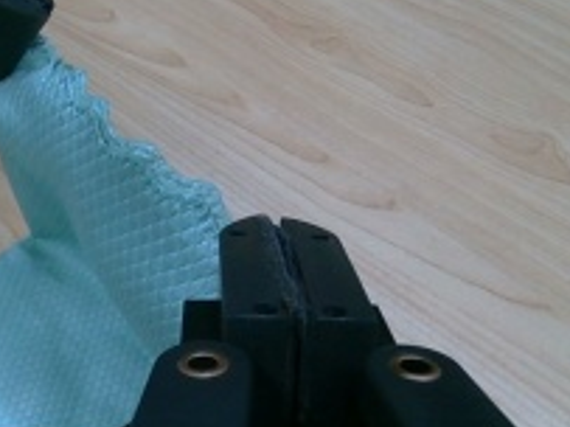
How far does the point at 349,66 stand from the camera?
0.953 ft

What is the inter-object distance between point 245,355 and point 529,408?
0.521 ft

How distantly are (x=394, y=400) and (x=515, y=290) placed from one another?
17.6cm

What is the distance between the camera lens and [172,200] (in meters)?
0.113

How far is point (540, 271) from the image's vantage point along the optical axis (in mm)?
230

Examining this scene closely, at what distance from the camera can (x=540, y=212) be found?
0.247m

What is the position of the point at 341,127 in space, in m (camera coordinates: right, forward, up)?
(0.023, 0.266, 0.036)

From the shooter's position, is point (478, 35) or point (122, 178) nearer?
point (122, 178)

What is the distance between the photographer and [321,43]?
0.299m

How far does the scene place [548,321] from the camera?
217mm

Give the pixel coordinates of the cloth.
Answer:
(65, 321)

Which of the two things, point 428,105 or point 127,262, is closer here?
point 127,262

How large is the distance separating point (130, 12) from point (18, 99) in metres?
0.186

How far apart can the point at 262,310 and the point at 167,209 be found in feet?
0.146

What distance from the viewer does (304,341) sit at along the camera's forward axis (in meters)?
0.073

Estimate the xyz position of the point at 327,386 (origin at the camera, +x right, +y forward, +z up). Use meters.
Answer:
(0.005, 0.074, -0.021)

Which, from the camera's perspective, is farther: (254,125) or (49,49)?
(254,125)

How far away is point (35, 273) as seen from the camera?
0.677 feet
